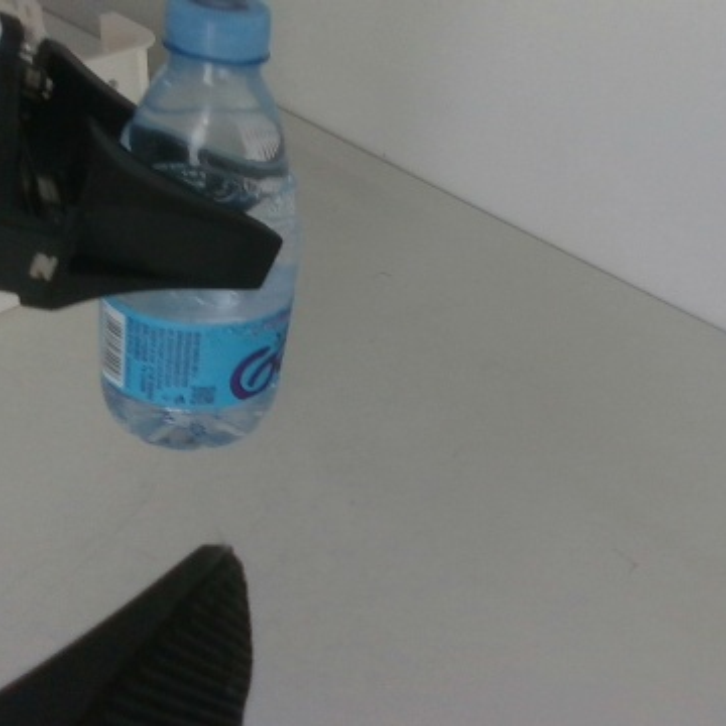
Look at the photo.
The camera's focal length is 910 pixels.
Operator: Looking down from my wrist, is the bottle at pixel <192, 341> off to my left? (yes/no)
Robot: yes
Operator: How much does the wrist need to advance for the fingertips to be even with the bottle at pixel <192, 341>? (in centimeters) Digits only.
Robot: 16.8
